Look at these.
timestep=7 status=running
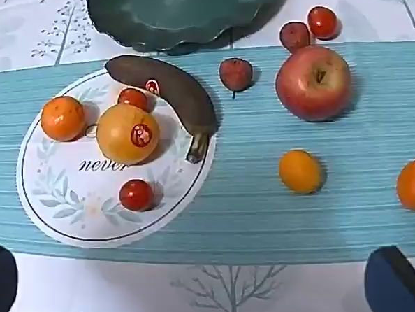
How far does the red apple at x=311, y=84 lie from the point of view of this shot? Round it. ~13 in
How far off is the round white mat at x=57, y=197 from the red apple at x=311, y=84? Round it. ~10 in
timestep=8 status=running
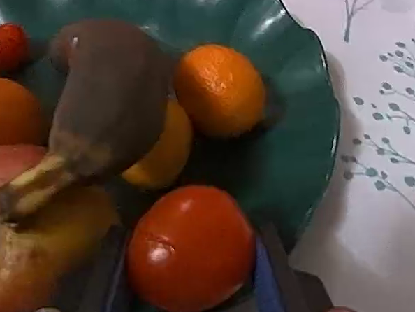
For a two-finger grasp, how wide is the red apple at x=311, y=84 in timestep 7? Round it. ~3 in
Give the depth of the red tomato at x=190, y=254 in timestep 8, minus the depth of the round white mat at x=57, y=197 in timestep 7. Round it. -11 in
